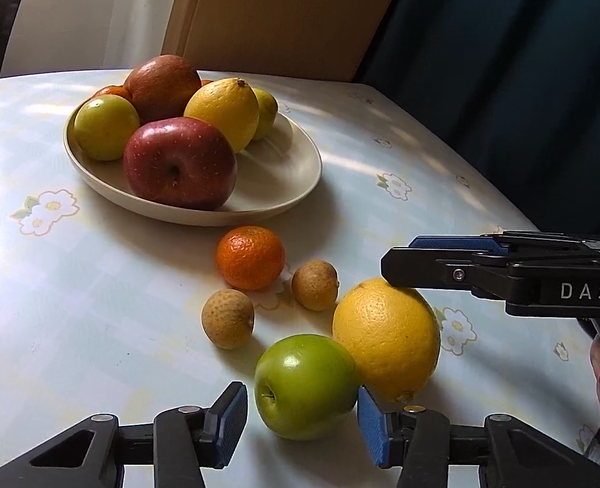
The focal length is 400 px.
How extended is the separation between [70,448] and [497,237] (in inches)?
9.07

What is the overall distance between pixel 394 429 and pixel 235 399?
0.178 feet

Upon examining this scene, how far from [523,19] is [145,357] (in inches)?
25.47

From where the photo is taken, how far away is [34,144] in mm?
251

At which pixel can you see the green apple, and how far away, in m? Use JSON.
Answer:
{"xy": [304, 386], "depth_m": 0.134}

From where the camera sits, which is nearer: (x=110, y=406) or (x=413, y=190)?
(x=110, y=406)

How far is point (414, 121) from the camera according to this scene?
1.918 feet

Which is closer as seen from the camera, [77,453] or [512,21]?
[77,453]

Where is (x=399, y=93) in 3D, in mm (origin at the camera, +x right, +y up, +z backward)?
(176, 275, -662)

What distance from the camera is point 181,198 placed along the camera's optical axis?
0.213 meters

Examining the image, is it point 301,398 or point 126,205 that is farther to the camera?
point 126,205

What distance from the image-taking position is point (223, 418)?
0.102 metres

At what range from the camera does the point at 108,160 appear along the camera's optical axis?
0.816 feet

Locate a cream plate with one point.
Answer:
[285, 189]

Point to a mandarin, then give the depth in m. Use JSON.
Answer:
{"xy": [249, 258], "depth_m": 0.204}

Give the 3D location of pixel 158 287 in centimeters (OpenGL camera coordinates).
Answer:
(-7.6, -2.2, -20.2)

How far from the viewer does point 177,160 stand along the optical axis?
20.5 centimetres

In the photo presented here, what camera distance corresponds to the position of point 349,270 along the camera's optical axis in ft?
0.873

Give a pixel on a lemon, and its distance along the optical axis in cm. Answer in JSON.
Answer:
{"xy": [222, 112], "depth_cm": 26.1}

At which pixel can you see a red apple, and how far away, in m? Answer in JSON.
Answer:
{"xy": [179, 162], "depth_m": 0.206}

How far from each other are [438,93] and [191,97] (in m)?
0.477

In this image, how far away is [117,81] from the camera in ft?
1.207
